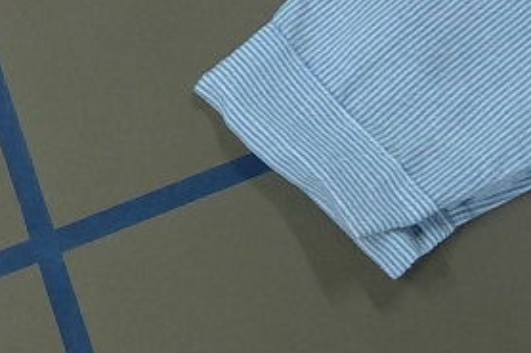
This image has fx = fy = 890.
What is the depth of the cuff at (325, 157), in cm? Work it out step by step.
Physical size ≈ 11.2 cm
Edges: (231, 53), (417, 259)
Size in the image = √((417 - 231)² + (259 - 53)²) = 278 px
Depth = focal length × physical size / size in the image = 890 × 11.2 / 278 = 35.9 cm
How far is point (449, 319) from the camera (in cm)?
34.8
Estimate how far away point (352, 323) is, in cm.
34.8
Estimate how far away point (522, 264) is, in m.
0.355
